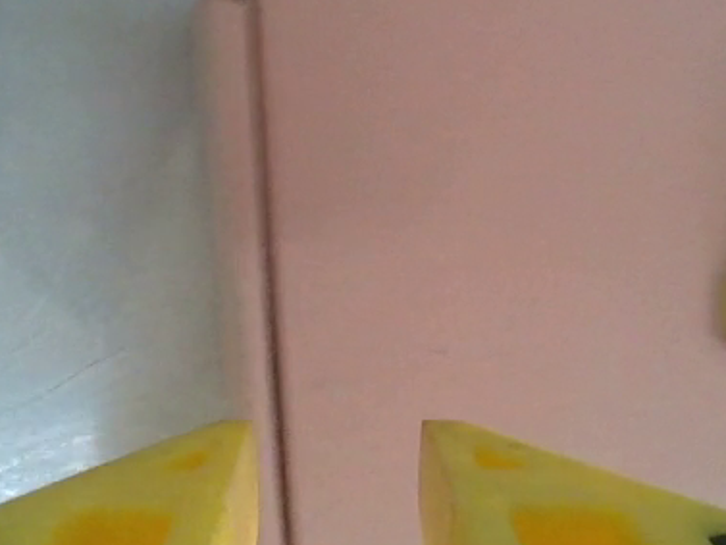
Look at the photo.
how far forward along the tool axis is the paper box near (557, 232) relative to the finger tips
1.8 in

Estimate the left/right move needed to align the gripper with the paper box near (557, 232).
Right 1.5 in

